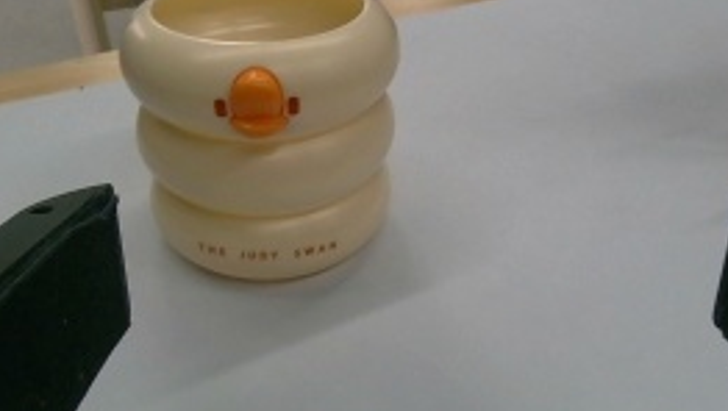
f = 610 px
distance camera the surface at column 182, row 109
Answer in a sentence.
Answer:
The range from the camera to the surface at column 182, row 109 is 19.6cm.
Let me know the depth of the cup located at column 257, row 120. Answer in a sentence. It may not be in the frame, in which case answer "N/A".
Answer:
The z-distance from the camera to the cup located at column 257, row 120 is 18.9cm.
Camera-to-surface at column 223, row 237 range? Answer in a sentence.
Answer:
The camera is separated from the surface at column 223, row 237 by 22.5cm.
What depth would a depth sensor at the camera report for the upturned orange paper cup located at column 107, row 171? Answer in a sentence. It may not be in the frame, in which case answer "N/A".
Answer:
N/A
